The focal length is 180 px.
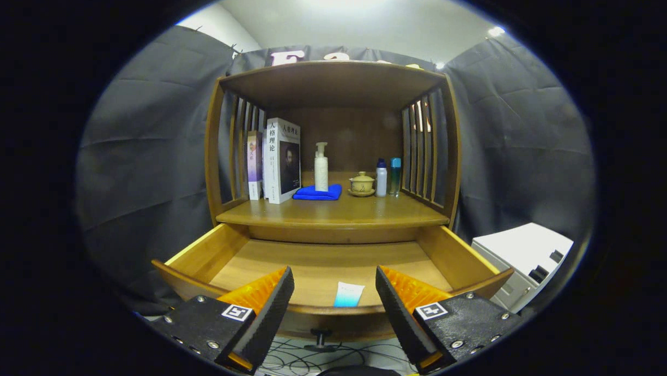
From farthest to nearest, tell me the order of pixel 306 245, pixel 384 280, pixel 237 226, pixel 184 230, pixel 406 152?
pixel 184 230 > pixel 406 152 > pixel 306 245 > pixel 237 226 > pixel 384 280

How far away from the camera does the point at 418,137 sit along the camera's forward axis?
1.583ft

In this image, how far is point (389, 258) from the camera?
390 millimetres

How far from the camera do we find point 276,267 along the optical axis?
1.169 feet

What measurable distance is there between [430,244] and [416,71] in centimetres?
46.5

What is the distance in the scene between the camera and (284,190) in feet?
1.668

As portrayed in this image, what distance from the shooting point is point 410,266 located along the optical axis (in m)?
0.346

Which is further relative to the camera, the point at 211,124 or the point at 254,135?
the point at 254,135

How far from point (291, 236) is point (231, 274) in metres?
0.211

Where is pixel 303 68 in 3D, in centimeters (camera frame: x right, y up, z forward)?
(-6.5, 30.3, 30.4)

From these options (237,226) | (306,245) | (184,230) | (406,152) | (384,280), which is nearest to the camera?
(384,280)

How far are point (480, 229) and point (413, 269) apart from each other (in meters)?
0.984

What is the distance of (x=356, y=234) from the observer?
0.461 m

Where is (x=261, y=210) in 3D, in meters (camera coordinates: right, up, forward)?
(-0.180, -0.063, 0.417)

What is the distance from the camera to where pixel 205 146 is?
0.309 m

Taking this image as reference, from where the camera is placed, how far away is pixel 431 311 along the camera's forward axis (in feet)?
0.188

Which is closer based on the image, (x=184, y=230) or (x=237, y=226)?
(x=237, y=226)

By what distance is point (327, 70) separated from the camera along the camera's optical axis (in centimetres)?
32.1

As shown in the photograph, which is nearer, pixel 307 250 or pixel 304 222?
pixel 304 222

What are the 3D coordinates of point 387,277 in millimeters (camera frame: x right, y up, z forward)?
(42, -79, 118)

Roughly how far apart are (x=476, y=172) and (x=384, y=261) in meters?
1.051

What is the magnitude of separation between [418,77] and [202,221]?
3.897ft

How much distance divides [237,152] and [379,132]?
509 millimetres
